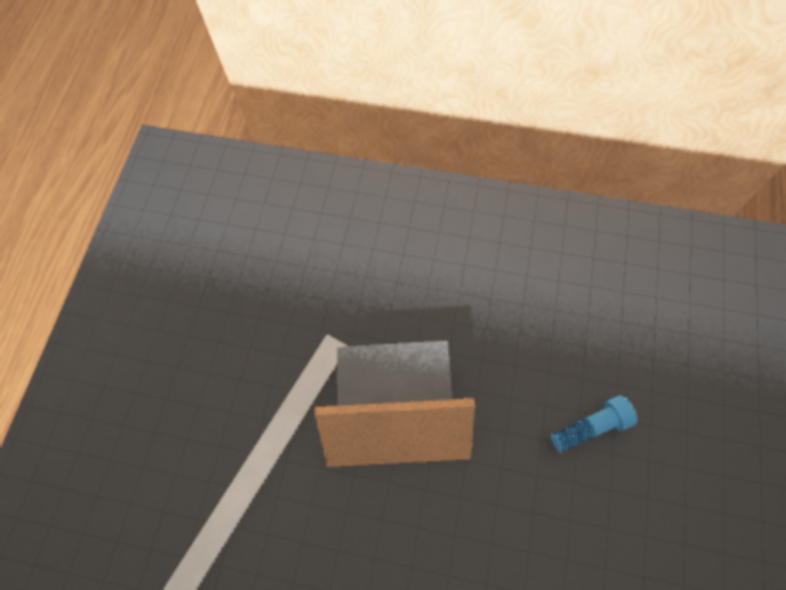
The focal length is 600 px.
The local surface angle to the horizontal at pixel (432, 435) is 66 degrees.
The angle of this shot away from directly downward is 22 degrees.
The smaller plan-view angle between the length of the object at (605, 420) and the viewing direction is 71 degrees.
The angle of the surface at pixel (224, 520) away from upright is 90 degrees.
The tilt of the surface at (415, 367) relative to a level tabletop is 0 degrees.
